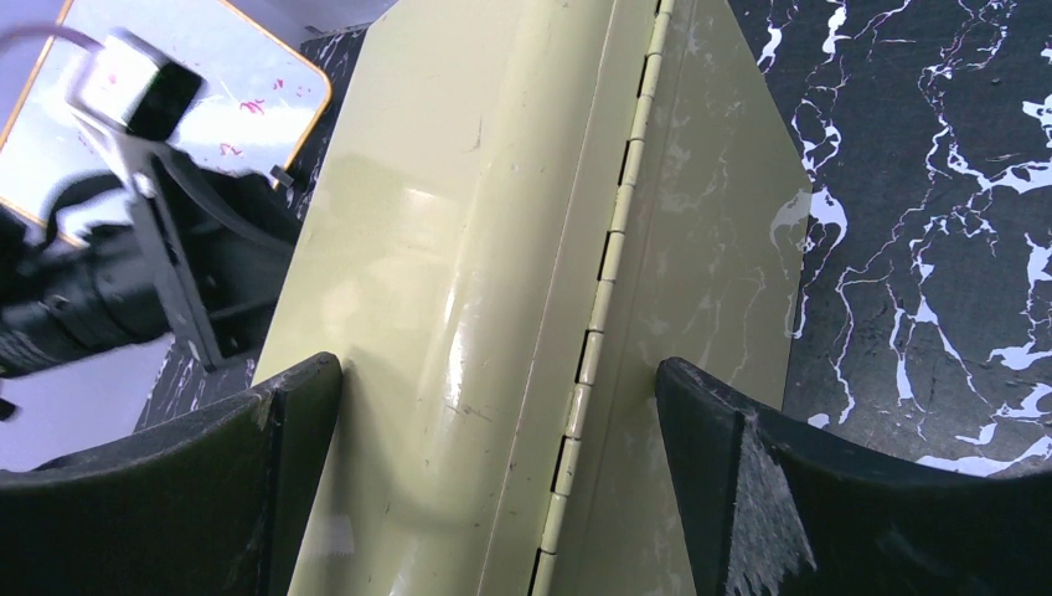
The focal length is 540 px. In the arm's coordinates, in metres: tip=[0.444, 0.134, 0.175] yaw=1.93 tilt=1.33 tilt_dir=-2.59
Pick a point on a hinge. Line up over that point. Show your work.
Hinge: at (596, 323)
Spot straight below the gripper: (498, 366)
Offset right in the image: about 0.035 m
Offset up in the image: about 0.003 m
Image right, in the arm's axes = (cos(yaw), sin(yaw)) = (cos(1.93), sin(1.93)) = (-0.352, 0.936)
Image up, in the arm's axes = (-sin(yaw), cos(yaw)) = (-0.936, -0.352)
Move = offset right * image right + offset up * image up = 0.035 * (-0.352, 0.936) + 0.003 * (-0.936, -0.352) = (-0.015, 0.032) m
Target = tip + move = (0.444, 0.134) + (-0.015, 0.032) = (0.429, 0.166) m
Distance to move = sqrt((-0.015)^2 + 0.032^2) = 0.035 m
Lined up before moving (within 0.02 m)? 0.035 >= 0.02, so no
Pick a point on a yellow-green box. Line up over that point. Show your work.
Yellow-green box: at (496, 186)
Spot straight below the gripper: (498, 366)
Offset right in the image: about 0.028 m
Offset up in the image: about 0.029 m
Image right, in the arm's axes = (cos(yaw), sin(yaw)) = (cos(1.93), sin(1.93)) = (-0.352, 0.936)
Image up, in the arm's axes = (-sin(yaw), cos(yaw)) = (-0.936, -0.352)
Move = offset right * image right + offset up * image up = 0.028 * (-0.352, 0.936) + 0.029 * (-0.936, -0.352) = (-0.037, 0.016) m
Target = tip + move = (0.444, 0.134) + (-0.037, 0.016) = (0.407, 0.150) m
Distance to move = sqrt((-0.037)^2 + 0.016^2) = 0.040 m
Lined up before moving (within 0.02 m)? 0.040 >= 0.02, so no
